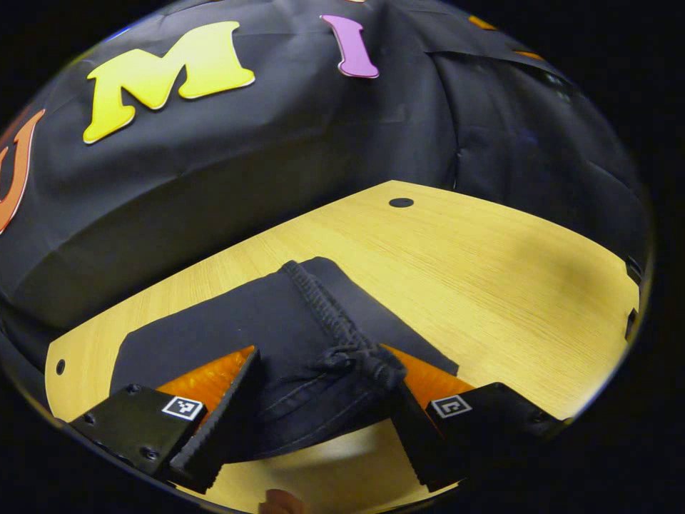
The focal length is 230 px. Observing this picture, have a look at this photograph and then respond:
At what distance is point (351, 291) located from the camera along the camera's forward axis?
23.1cm

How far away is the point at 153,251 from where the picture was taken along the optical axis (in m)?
0.289

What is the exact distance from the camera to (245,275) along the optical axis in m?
0.295

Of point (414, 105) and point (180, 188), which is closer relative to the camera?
point (180, 188)

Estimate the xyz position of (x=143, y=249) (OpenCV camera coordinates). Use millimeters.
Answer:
(-329, -17, 275)

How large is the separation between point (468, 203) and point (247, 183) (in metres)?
0.423

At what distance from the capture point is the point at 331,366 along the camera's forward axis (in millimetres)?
133

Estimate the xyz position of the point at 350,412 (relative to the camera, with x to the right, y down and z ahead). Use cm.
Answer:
(0.8, 10.8, 10.9)

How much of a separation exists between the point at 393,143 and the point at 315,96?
0.850ft

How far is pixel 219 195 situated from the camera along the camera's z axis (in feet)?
1.097

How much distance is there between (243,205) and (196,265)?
14.7 centimetres

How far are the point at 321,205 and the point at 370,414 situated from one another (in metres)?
0.438

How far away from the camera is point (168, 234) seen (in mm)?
300

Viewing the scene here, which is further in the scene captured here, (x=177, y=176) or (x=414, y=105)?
(x=414, y=105)

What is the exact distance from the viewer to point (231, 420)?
6.8 cm

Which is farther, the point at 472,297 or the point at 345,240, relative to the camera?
the point at 345,240

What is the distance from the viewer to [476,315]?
0.189 m

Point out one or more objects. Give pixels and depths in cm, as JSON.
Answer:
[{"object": "dark jeans", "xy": [265, 321], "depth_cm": 19.9}, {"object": "wooden tabletop", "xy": [493, 271], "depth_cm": 23.5}]
